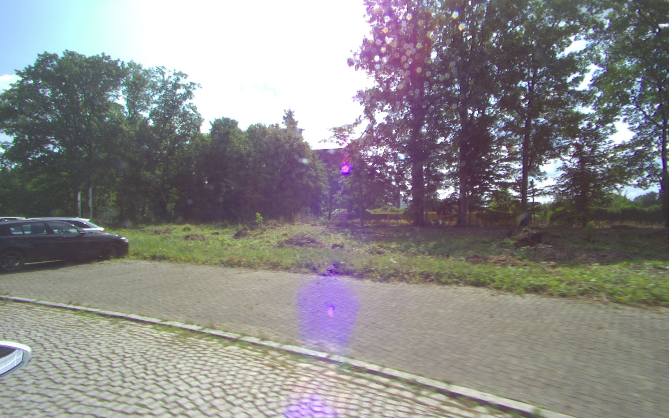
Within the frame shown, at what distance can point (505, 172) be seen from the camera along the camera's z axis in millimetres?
32457

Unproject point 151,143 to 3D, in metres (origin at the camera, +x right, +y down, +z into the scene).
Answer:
(-27.24, -10.26, 50.88)

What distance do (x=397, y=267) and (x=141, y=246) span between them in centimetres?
977

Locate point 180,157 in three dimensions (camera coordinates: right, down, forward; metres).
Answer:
(-26.96, -9.66, 59.82)

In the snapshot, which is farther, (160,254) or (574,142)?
(574,142)

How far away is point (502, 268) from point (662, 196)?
3536 centimetres

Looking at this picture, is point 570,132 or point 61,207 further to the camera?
point 61,207

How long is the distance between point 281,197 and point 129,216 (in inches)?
880

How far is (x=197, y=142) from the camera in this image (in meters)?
60.3

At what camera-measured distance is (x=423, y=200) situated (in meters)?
39.0

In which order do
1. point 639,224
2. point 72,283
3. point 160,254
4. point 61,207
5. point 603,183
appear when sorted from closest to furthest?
point 72,283, point 160,254, point 603,183, point 639,224, point 61,207

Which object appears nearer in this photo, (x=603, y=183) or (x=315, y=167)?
(x=603, y=183)

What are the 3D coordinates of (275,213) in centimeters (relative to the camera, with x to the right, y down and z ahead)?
(-939, -26, 5371)

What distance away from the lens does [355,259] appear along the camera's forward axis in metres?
9.65

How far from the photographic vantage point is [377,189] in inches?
1658

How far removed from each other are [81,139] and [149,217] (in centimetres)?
1345

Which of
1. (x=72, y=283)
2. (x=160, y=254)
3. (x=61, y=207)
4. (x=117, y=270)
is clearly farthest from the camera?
(x=61, y=207)

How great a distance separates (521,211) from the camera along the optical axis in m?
34.4

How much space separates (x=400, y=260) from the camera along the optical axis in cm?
929

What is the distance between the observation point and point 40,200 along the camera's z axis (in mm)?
53231

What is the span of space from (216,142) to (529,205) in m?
49.6

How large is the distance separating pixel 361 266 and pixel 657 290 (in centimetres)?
589

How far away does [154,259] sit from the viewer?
12054 millimetres
